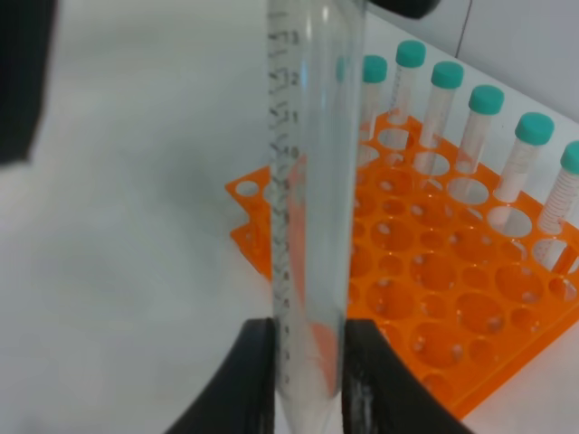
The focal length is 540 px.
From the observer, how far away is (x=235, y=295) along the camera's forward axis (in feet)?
1.281

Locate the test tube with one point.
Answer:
(308, 226)

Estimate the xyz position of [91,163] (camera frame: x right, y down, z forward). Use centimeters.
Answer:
(-17.2, -5.0, 48.1)

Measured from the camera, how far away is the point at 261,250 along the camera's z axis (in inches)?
15.54

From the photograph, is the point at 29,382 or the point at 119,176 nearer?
the point at 29,382

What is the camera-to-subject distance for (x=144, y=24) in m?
0.648

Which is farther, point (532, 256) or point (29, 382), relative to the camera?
point (532, 256)

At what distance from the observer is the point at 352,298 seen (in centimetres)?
32.8

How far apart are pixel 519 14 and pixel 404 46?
0.702 feet

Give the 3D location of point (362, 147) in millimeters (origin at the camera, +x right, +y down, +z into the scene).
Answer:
(58, -57, 426)

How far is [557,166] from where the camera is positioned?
1.623ft

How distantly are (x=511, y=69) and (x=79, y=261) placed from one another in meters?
0.469

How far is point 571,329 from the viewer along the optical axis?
0.372 m

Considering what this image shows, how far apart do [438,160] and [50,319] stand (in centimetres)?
30.6

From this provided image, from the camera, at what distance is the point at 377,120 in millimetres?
445

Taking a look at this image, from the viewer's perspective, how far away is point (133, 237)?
42.4 centimetres

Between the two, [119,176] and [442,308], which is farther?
[119,176]

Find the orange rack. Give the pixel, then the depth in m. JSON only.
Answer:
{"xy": [434, 307], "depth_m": 0.328}
